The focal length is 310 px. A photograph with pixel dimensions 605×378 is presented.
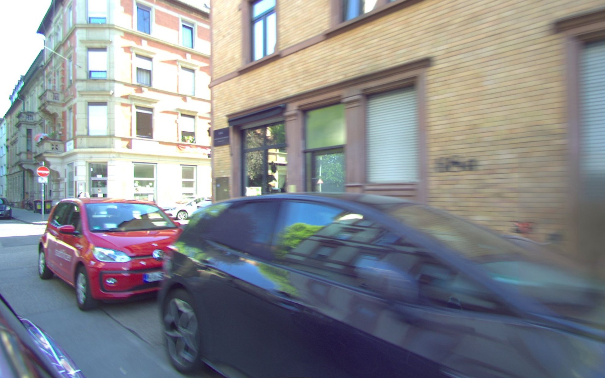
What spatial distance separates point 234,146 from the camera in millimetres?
9180

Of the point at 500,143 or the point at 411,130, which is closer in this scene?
the point at 500,143

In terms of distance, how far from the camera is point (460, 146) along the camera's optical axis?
5.20 m

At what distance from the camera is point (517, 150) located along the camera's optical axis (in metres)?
4.63

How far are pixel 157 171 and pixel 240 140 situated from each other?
588 inches

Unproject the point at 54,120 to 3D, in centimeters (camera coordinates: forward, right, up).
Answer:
(2407, -1865, 499)

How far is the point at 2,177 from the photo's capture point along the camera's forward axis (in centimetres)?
4464

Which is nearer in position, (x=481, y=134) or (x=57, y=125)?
(x=481, y=134)

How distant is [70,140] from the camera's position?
2151 cm

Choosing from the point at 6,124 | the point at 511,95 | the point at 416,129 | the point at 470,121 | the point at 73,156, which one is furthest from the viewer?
the point at 6,124

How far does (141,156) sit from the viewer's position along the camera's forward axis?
21.1 meters

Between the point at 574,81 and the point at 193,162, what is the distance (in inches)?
889

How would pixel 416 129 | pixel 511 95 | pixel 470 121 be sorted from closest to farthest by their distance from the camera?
pixel 511 95, pixel 470 121, pixel 416 129

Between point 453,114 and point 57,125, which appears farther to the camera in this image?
point 57,125

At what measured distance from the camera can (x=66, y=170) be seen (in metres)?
21.7

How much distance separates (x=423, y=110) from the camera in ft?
18.2

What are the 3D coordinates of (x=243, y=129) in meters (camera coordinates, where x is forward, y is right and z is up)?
(9.20, -1.59, 1.67)

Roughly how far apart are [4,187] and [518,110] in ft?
186

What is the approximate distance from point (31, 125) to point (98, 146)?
597 inches

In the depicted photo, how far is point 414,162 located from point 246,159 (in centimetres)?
518

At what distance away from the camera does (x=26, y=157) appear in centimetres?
2887

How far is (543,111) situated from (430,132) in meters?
1.56

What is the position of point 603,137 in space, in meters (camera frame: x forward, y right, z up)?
(4.17, 4.06, 0.65)
